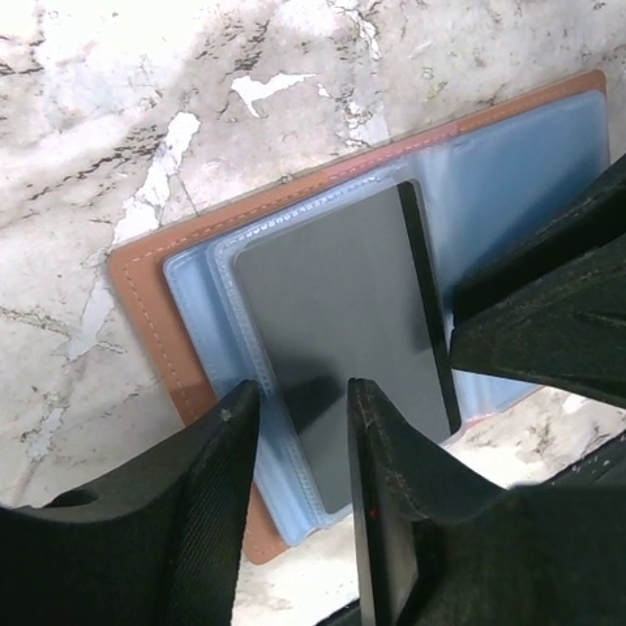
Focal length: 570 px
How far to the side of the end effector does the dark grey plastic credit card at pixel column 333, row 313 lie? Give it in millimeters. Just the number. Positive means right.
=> 8
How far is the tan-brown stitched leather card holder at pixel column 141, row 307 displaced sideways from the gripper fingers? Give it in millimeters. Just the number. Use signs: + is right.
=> -38
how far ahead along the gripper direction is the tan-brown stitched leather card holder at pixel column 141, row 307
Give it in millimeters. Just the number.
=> 8
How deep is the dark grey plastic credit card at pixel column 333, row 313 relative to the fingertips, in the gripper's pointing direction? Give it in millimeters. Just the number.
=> 21
